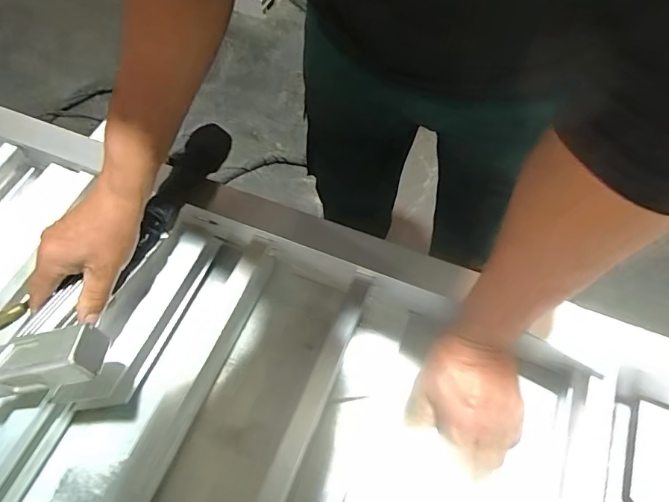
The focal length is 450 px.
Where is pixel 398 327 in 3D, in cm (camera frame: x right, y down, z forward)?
(7.1, 8.5, 50.3)

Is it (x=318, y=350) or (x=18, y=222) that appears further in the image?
(x=18, y=222)

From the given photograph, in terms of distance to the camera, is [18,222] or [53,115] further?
[53,115]

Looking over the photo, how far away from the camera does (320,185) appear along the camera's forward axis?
0.85 m

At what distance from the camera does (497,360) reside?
39.4 centimetres

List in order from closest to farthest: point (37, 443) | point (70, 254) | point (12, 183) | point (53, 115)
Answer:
point (70, 254)
point (37, 443)
point (12, 183)
point (53, 115)

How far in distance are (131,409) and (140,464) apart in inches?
3.52

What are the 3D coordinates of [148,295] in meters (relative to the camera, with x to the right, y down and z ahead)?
(-0.199, 0.048, 0.470)

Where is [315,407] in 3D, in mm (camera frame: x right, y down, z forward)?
(-18, 145, 413)

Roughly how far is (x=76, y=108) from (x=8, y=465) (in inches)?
55.92

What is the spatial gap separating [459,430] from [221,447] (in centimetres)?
23.5

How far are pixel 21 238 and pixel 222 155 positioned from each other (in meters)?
0.30

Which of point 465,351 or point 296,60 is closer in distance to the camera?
point 465,351

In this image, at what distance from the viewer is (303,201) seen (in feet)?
4.66

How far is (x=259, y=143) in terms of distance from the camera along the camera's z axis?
1454 mm

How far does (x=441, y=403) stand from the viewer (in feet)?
1.25

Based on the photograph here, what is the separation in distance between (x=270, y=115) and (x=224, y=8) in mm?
1171

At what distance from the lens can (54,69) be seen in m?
1.72

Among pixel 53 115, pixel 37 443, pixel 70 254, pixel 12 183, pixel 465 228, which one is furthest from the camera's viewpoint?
pixel 53 115

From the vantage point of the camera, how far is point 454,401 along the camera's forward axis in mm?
375

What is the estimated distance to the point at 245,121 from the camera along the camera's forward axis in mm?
1449

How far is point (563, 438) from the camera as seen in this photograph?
451mm

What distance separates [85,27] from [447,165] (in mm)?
1878
